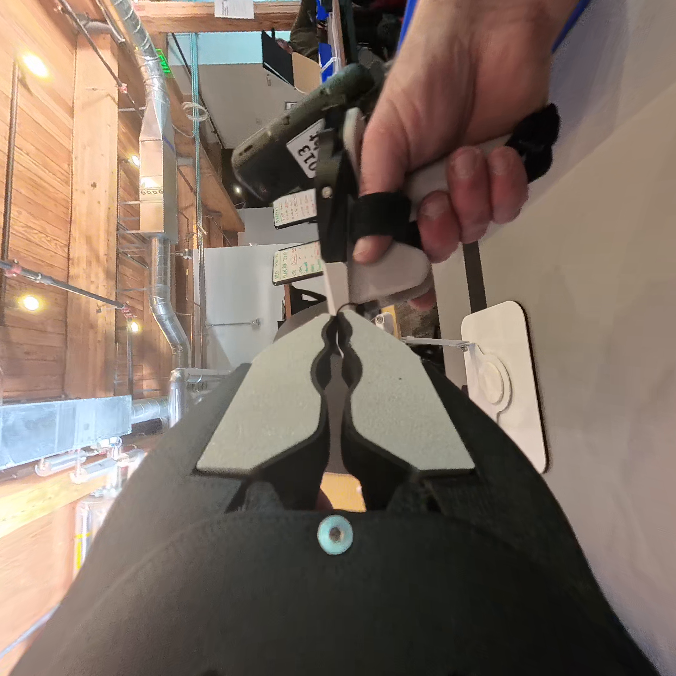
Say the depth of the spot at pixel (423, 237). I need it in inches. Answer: 6.6 in.
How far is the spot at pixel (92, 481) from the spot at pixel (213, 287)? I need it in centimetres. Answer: 321.6 cm.
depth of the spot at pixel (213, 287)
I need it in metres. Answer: 4.779 m.
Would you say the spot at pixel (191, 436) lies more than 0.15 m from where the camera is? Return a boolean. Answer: False
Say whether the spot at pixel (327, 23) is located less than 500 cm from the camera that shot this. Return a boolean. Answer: True
